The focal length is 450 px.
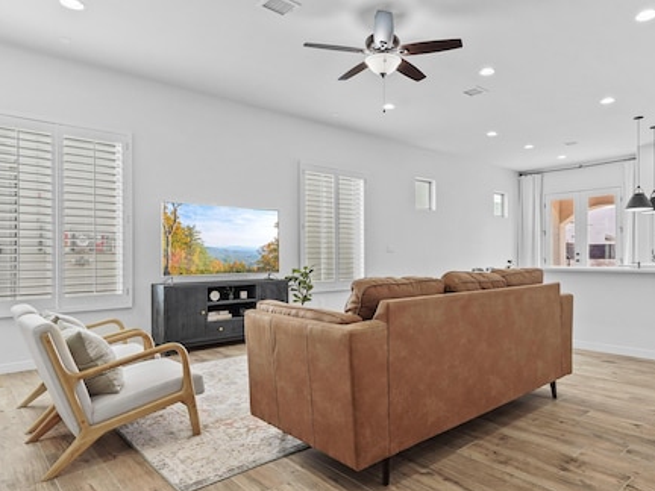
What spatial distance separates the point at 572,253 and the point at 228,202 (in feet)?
23.2

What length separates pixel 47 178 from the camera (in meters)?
4.73

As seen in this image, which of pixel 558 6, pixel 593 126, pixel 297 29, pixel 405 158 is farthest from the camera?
pixel 405 158

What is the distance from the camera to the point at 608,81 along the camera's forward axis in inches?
182

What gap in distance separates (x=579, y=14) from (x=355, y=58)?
2.01 meters

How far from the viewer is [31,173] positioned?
4650mm

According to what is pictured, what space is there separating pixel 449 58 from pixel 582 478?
3.71 m

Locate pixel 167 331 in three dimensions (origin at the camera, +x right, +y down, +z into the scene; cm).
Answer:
(-162, 89, 496)

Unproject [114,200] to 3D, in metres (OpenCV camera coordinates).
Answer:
(-2.18, -0.46, 5.07)

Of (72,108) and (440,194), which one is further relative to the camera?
(440,194)

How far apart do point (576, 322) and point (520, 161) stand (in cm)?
461

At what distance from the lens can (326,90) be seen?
5.30m

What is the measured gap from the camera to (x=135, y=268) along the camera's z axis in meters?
5.17

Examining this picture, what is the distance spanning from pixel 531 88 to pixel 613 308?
2666 millimetres

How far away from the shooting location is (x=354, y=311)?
228 cm

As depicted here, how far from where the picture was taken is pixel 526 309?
9.61 feet

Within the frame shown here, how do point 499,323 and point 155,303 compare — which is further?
point 155,303

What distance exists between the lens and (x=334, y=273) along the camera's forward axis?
6698 mm

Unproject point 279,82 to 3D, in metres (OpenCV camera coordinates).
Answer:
(-0.50, -1.80, 5.14)

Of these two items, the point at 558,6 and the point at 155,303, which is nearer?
the point at 558,6

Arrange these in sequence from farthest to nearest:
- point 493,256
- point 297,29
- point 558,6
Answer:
point 493,256, point 297,29, point 558,6

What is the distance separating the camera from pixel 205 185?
5.63 metres

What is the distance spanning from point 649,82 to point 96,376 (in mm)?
5743
